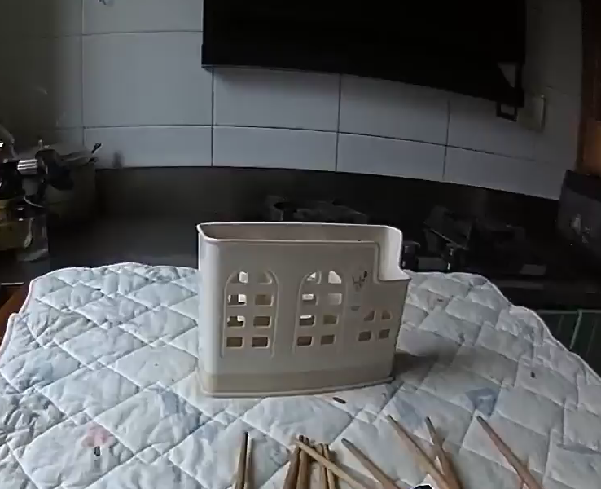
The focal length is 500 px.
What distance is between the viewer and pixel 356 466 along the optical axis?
1.157 ft

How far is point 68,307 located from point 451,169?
1161 millimetres

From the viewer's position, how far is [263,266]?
0.403 metres

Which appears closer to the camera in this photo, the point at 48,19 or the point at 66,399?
the point at 66,399

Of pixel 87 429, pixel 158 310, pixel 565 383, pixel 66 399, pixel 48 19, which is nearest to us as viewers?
pixel 87 429

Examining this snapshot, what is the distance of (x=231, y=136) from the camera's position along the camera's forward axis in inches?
50.21

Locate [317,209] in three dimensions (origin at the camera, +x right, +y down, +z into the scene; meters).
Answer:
(0.039, -0.079, 1.143)

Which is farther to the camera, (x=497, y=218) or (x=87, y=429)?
(x=497, y=218)

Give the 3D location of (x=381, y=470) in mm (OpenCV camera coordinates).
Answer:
(67, 165, 349)

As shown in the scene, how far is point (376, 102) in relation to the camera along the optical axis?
52.41 inches

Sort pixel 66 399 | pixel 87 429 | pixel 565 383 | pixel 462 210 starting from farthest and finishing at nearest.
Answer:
1. pixel 462 210
2. pixel 565 383
3. pixel 66 399
4. pixel 87 429

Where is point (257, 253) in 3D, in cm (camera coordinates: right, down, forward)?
(-3.4, 0.7, 39.8)

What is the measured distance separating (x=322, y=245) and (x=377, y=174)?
101.2 centimetres

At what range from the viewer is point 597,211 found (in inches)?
44.42

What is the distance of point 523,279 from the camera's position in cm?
99.9

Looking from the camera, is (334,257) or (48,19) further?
(48,19)

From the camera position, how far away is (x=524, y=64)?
1311 mm

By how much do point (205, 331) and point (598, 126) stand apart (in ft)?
3.958

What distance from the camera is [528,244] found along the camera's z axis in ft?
4.058

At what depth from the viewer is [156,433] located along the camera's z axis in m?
0.363

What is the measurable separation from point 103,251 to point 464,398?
0.706m

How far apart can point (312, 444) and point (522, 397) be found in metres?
0.252

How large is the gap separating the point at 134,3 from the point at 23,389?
1.057 meters
